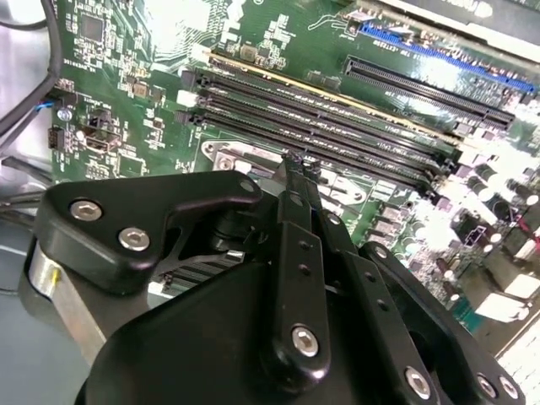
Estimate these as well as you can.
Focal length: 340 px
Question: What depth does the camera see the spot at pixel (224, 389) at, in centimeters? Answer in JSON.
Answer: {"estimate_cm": 5.5}

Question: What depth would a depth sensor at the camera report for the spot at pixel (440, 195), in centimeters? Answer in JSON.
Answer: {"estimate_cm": 18.3}

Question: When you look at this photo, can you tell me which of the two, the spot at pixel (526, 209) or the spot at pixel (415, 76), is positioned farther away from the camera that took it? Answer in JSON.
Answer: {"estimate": "spot at pixel (526, 209)"}

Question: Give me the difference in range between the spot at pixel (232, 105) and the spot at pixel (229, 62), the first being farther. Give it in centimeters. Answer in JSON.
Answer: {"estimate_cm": 2.9}

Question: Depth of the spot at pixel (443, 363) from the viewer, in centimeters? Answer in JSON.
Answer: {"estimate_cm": 8.6}

